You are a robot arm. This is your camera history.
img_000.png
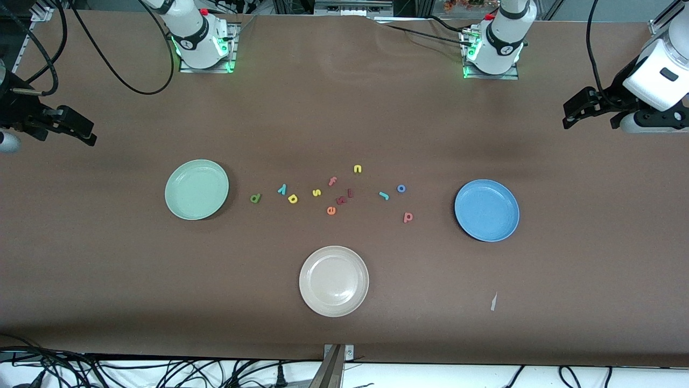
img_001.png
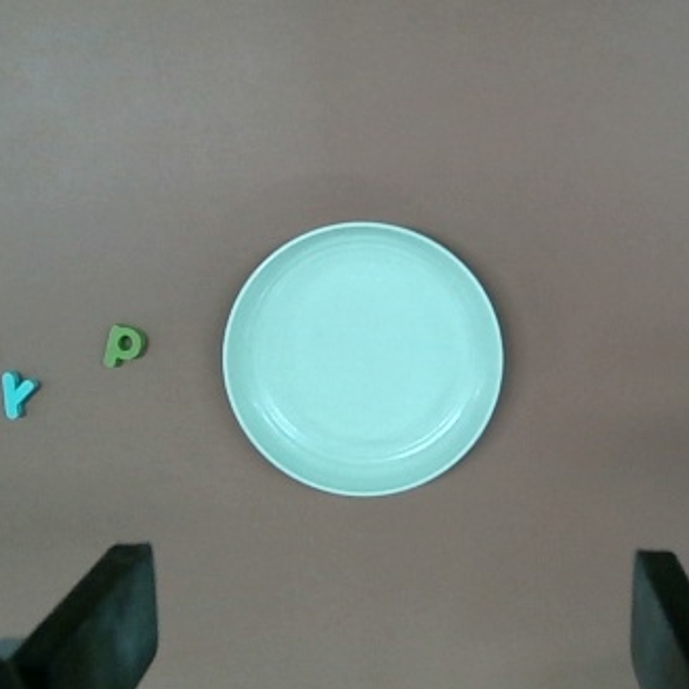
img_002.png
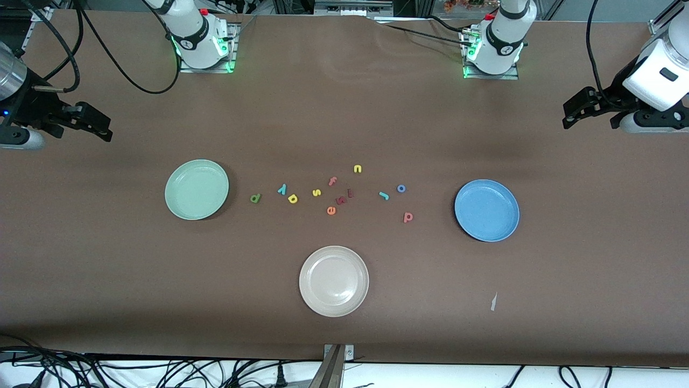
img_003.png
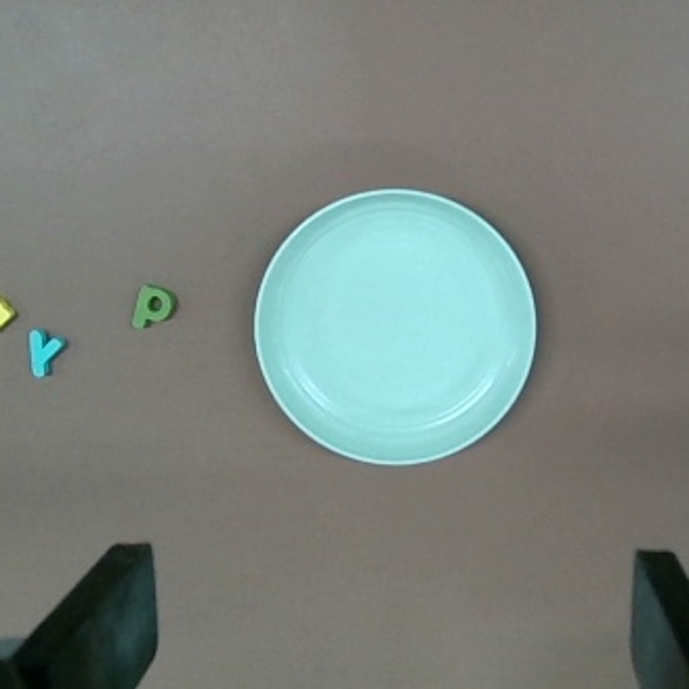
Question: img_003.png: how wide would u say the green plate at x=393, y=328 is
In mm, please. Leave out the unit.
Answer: 199

